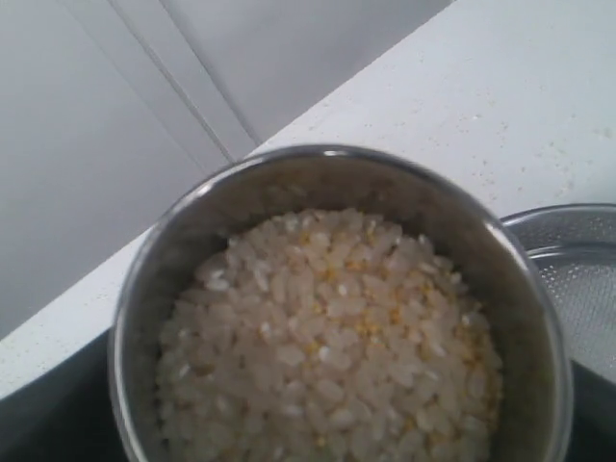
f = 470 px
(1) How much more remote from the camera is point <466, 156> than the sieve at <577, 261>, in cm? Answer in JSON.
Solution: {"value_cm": 9.1}
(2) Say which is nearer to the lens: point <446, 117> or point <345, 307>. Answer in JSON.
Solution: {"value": "point <345, 307>"}
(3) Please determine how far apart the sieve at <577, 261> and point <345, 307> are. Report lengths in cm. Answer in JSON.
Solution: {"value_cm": 25.0}
